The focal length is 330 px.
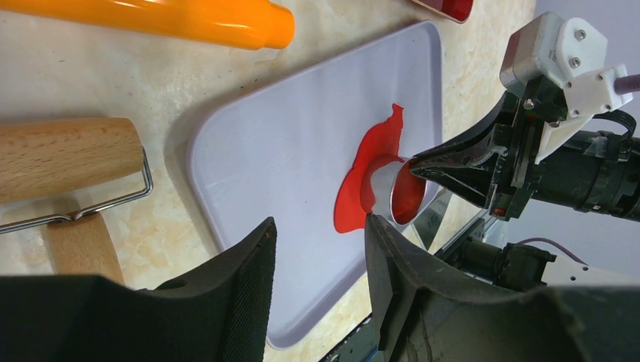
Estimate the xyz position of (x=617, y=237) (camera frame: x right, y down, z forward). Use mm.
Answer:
(625, 122, 689)

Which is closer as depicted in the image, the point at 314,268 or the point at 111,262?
the point at 111,262

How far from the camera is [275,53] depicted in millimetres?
221

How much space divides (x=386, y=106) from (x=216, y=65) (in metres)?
0.185

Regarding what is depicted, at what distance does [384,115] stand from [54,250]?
276 mm

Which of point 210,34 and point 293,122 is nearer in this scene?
point 210,34

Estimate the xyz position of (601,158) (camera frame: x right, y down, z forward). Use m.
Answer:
(0.185, -0.015, 0.216)

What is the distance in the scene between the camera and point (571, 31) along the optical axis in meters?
0.170

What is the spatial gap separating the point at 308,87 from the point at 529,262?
46.5cm

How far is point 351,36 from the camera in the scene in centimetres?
27.1

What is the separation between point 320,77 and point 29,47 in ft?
0.560

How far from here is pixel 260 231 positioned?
4.82 inches

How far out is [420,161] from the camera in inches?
12.40

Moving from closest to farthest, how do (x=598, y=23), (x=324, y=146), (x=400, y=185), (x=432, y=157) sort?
(x=324, y=146)
(x=432, y=157)
(x=400, y=185)
(x=598, y=23)

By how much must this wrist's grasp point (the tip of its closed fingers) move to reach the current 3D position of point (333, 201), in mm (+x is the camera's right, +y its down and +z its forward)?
(7, 0, 151)

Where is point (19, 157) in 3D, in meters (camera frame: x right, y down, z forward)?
(-0.114, -0.009, 0.120)

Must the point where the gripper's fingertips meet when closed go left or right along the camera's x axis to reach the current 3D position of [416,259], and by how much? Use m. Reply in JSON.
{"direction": "right", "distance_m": 0.027}

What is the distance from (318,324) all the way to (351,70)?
0.251 meters

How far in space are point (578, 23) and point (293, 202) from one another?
211 millimetres

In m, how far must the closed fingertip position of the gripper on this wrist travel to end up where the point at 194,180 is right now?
0.093

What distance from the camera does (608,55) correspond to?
0.606 metres

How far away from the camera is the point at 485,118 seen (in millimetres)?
258

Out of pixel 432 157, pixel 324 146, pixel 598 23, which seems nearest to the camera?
pixel 324 146

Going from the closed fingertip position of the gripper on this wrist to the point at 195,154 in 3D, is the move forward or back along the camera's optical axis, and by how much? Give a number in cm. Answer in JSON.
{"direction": "forward", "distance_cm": 4.4}

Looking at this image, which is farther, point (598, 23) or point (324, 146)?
point (598, 23)

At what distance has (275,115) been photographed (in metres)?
0.231

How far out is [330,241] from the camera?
1.024 feet
